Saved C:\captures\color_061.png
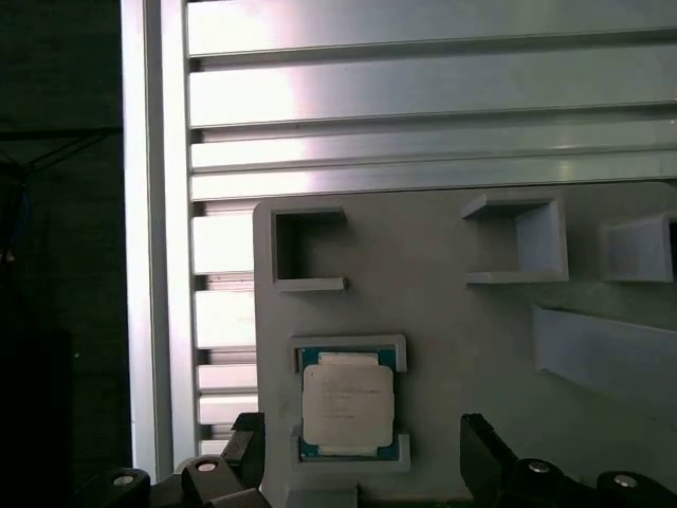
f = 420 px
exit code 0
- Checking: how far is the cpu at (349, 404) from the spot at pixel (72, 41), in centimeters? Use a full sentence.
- The distance separating the cpu at (349, 404) and the spot at pixel (72, 41) is roughly 135.4 centimeters.
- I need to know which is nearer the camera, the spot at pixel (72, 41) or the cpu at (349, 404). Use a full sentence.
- Of the two, the spot at pixel (72, 41) and the cpu at (349, 404), the one nearest the camera is the cpu at (349, 404).
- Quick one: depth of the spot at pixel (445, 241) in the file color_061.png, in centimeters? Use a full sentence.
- The spot at pixel (445, 241) in the file color_061.png appears at a camera distance of 21.4 centimeters.
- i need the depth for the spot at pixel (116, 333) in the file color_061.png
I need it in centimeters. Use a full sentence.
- The range from the camera to the spot at pixel (116, 333) in the file color_061.png is 108.0 centimeters.
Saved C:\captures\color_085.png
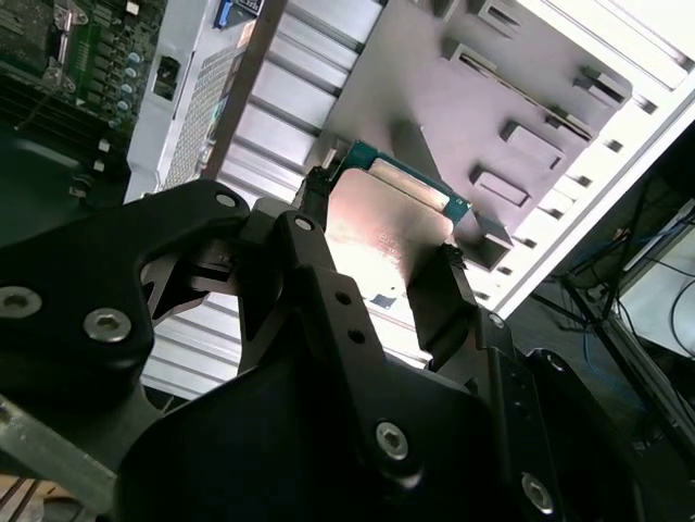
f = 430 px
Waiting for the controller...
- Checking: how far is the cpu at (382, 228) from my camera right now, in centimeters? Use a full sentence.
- The picture puts the cpu at (382, 228) at a depth of 14.3 centimeters.
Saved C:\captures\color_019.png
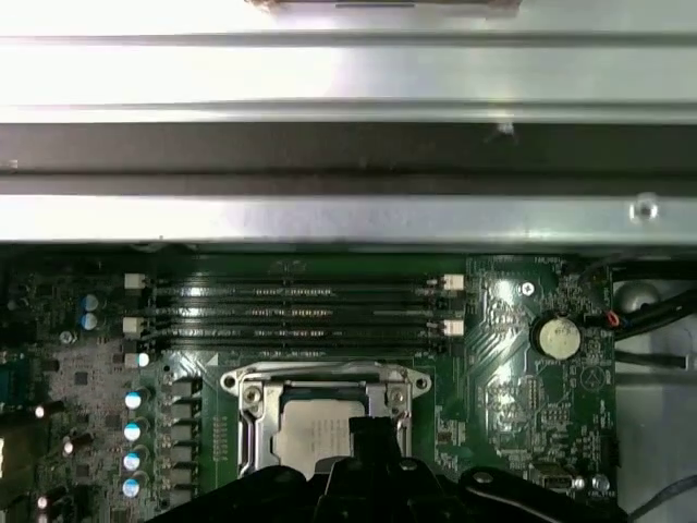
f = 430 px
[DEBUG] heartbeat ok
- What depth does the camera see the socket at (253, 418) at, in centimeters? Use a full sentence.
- Seen from the camera, the socket at (253, 418) lies at a depth of 20.7 centimeters.
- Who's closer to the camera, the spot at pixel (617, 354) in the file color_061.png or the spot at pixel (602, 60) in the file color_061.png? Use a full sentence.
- The nearer to the camera, of the spot at pixel (617, 354) in the file color_061.png and the spot at pixel (602, 60) in the file color_061.png, is the spot at pixel (617, 354) in the file color_061.png.
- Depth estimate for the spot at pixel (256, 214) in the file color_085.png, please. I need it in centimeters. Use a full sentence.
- The z-distance from the camera to the spot at pixel (256, 214) in the file color_085.png is 11.2 centimeters.
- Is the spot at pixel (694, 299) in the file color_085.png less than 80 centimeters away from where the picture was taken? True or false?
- false
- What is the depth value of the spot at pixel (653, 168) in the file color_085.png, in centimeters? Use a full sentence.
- The spot at pixel (653, 168) in the file color_085.png sits 126.4 centimeters from the camera.
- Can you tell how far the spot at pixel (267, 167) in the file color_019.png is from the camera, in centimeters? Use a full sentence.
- The spot at pixel (267, 167) in the file color_019.png appears at a camera distance of 6.5 centimeters.
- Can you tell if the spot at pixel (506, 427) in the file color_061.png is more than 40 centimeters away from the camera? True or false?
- false
